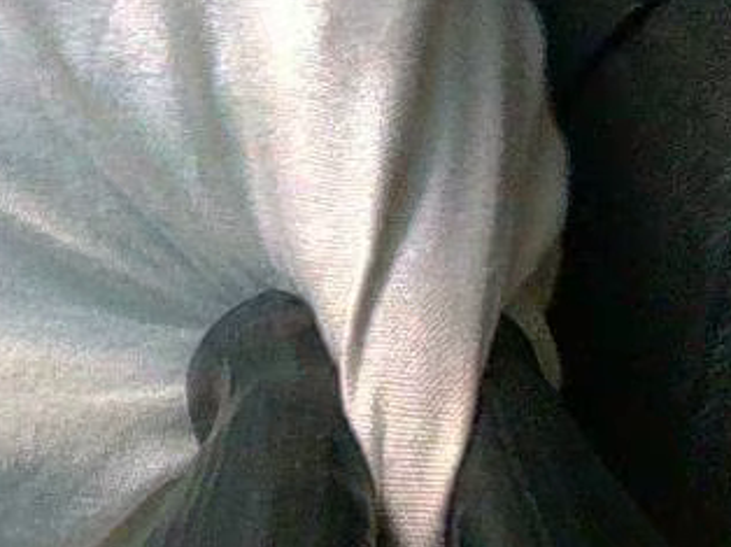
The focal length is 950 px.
1. How far away does point (50, 136) sit from the point where this was shot? Roughly is fine.
It's 9cm away.
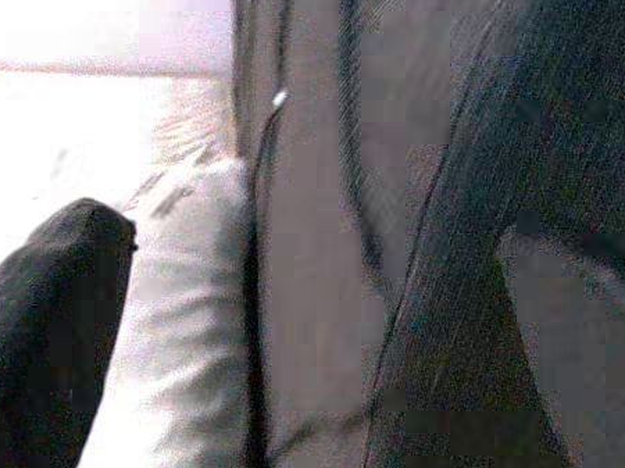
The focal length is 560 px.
2. How far away does point (67, 186) sit from the point where this was shot? Roughly is fine.
It's 94cm away.
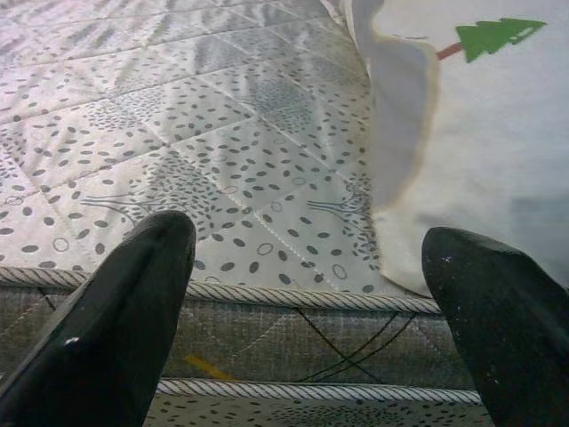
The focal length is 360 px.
3. How far away does point (331, 331) sit from the point where this was shot? Roughly is fine.
It's 22cm away.
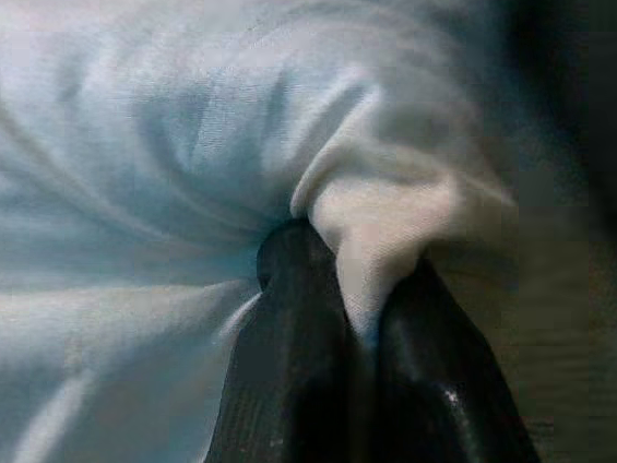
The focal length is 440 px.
4. How far away does point (374, 102) sit from the point where this was shot? Roughly is fine.
It's 7cm away.
